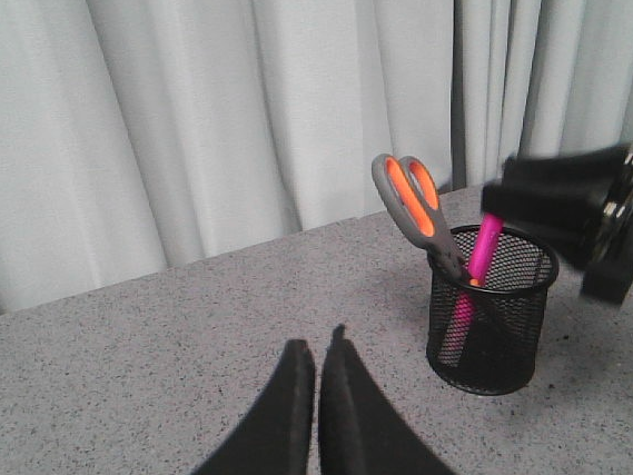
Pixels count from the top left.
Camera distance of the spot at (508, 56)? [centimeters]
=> Approx. 67.0 centimeters.
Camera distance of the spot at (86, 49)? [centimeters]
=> Approx. 43.4 centimeters.
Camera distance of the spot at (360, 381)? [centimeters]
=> Approx. 9.3 centimeters.
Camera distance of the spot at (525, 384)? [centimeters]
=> Approx. 41.0 centimeters.
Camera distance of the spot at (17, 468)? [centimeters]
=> Approx. 37.5 centimeters.
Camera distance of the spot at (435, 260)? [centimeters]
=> Approx. 38.8 centimeters.
